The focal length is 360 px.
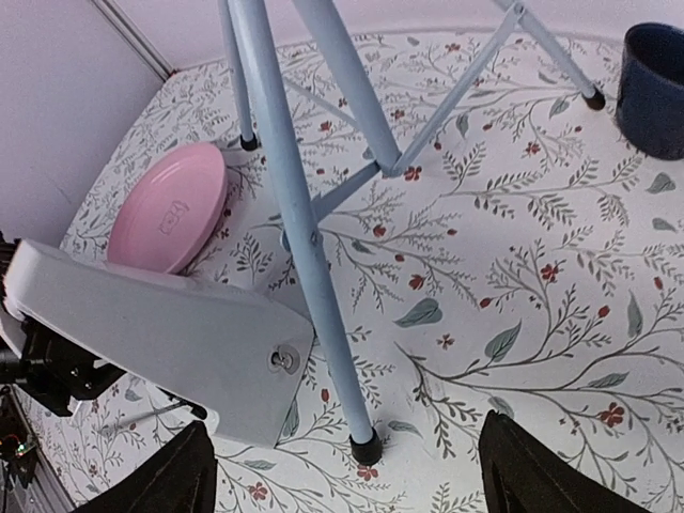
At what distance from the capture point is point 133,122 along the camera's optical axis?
27.16 inches

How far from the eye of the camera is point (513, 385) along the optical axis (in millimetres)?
204

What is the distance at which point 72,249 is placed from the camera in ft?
1.669

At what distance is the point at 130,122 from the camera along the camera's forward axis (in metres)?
0.686

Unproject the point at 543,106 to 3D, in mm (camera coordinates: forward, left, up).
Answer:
(285, -186, 138)

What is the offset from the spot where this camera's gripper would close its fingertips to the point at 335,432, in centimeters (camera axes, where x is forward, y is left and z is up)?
(13.9, 0.7, -7.1)

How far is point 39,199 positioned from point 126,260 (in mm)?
379

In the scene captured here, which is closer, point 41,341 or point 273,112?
point 273,112

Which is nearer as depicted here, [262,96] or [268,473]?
[262,96]

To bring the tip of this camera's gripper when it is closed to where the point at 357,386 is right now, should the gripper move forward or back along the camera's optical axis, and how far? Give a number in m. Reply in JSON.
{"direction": "forward", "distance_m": 0.087}

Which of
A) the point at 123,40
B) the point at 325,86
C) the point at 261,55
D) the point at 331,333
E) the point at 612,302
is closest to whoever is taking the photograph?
the point at 261,55

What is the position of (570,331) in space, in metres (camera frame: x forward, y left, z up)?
(0.202, -0.147, -0.050)

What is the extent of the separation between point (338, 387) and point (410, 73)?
34.1 centimetres

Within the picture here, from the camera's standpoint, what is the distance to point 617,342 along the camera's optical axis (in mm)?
186

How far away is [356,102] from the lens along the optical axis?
208 mm

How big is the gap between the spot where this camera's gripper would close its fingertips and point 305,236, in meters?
0.079

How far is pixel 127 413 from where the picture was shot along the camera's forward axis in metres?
0.308

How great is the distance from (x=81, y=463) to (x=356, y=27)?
684mm

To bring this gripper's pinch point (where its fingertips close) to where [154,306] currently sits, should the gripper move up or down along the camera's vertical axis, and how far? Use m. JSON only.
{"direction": "up", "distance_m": 0.027}

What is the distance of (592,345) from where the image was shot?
0.631 feet

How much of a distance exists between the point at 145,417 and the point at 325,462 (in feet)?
0.644

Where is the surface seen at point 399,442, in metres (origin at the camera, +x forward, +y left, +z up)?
(0.214, -0.036, -0.122)

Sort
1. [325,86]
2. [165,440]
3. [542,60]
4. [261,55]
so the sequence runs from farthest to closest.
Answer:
[325,86] > [542,60] > [165,440] > [261,55]

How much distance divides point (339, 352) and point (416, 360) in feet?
0.289

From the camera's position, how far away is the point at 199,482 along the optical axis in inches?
3.23

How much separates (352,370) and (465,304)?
0.346 ft

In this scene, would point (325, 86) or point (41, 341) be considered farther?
point (325, 86)
